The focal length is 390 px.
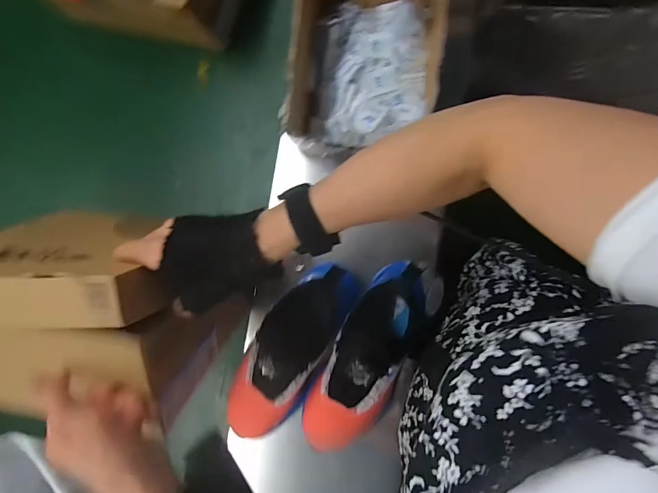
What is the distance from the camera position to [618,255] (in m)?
0.160

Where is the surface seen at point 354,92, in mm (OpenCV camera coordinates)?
(33, -204, 501)

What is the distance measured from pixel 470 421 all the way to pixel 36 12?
98.0 cm

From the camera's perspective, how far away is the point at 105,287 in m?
0.295

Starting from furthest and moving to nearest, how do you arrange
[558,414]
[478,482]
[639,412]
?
[478,482], [558,414], [639,412]

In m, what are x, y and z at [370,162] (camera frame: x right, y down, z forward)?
(0.031, -0.062, 0.281)

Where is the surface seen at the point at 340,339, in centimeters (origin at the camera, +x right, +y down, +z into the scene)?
(1.3, 9.7, 41.2)

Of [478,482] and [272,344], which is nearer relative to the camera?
[478,482]

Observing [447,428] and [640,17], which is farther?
[640,17]

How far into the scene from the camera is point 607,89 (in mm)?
657

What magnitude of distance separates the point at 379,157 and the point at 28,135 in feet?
2.797

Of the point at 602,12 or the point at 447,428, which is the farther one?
the point at 602,12

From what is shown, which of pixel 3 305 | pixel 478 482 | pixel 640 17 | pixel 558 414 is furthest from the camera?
pixel 640 17

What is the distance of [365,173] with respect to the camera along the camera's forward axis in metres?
0.282

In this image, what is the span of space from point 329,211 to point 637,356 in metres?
0.197

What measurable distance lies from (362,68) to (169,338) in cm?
39.7

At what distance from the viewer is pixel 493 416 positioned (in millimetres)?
200

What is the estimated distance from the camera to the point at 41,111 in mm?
804

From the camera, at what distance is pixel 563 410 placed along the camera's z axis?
0.172 metres

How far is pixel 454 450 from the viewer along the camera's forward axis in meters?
0.221

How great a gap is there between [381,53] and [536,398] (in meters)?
0.454

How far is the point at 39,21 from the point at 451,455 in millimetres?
984

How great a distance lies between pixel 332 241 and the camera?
1.068ft
